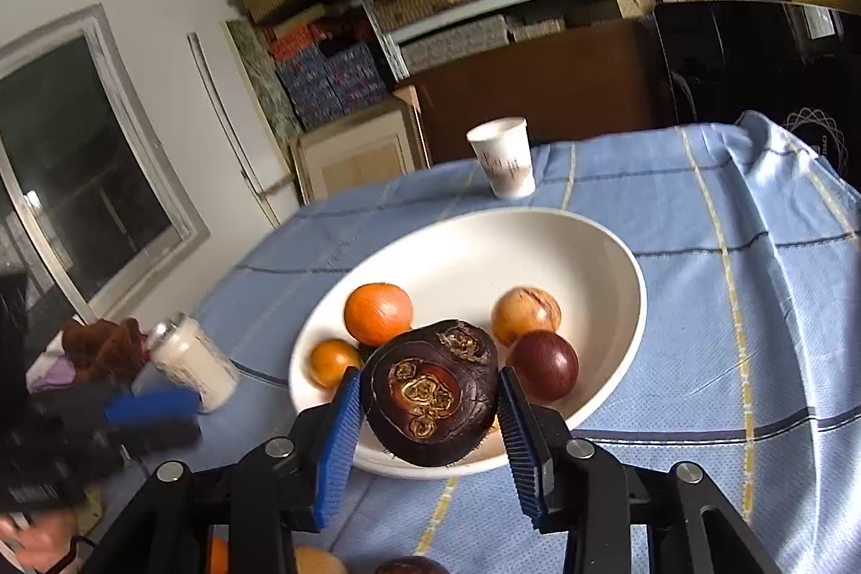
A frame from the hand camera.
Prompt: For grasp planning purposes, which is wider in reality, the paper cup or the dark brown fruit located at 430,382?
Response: the paper cup

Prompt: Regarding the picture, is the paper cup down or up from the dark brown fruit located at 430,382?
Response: up

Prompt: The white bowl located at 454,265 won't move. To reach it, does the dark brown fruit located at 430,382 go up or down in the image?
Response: up

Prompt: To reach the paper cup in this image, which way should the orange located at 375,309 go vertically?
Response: up

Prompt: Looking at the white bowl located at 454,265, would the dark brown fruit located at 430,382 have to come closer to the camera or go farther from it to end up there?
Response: farther

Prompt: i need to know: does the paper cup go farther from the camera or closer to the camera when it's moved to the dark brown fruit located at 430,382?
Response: closer

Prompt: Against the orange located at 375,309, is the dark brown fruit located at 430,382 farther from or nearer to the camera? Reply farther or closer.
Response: closer

